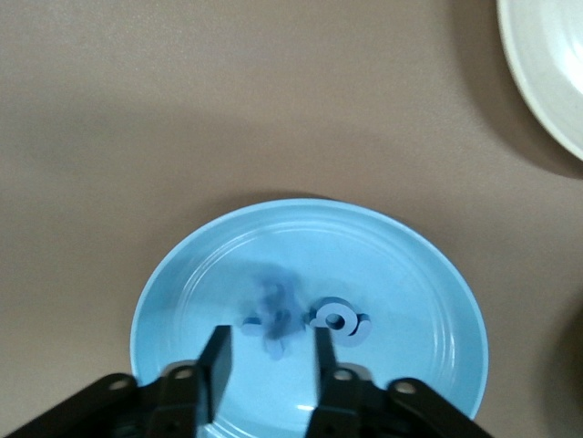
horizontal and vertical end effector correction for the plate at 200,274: 0.04 metres left, 0.03 metres up.
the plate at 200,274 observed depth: 0.20 metres.
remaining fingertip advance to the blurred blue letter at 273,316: 0.04 metres.
